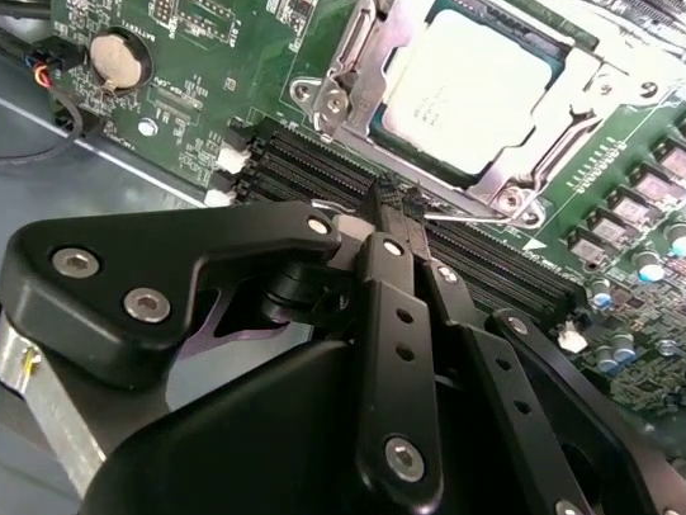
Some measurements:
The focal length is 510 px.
Give me the range from the camera to the spot at 605,5. [meters] Return JSON.

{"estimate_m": 0.135}

Given 0.1 m, is the spot at 613,286 nearer the camera than that? Return JSON.

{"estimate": false}

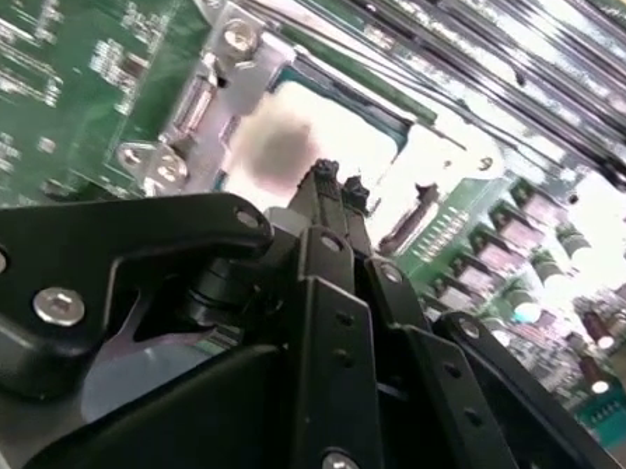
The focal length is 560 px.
Give me the range from the camera to the spot at 560,237. [meters] Return JSON.

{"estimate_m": 0.186}

Given 0.3 m, is the spot at 534,353 nearer the camera than that? Return JSON.

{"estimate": true}

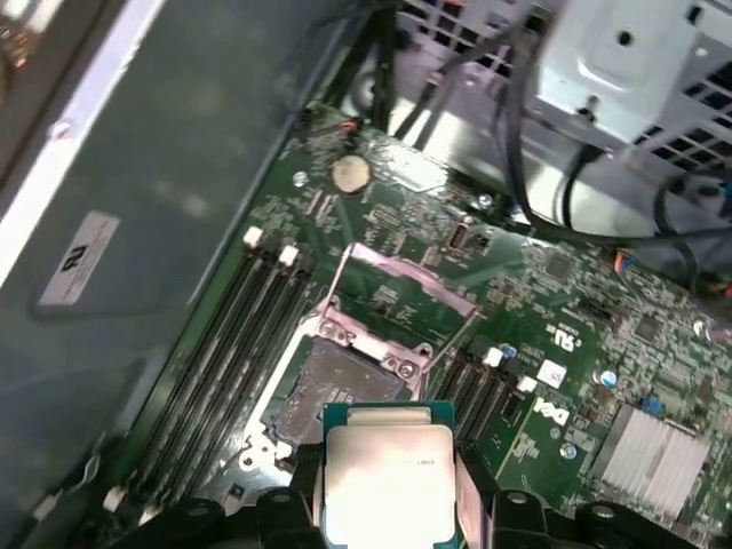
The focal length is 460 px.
Give me the range from the camera to the spot at 429,45. [meters] Return JSON.

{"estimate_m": 0.262}

Given 0.1 m, is the spot at 636,468 nearer the camera than that? Return JSON.

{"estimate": false}

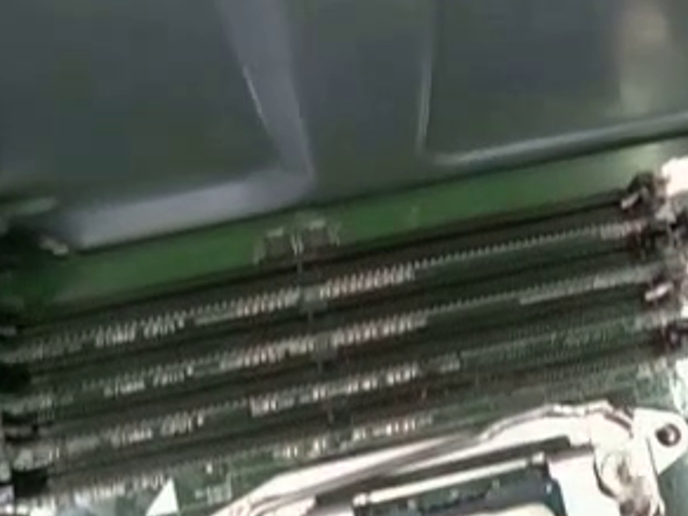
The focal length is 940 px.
Give me the range from the camera to the spot at 561,323. [meters] Return JSON.

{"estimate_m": 0.191}

Given 0.13 m, is the spot at 566,368 nearer the camera than that? Return JSON.

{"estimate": false}

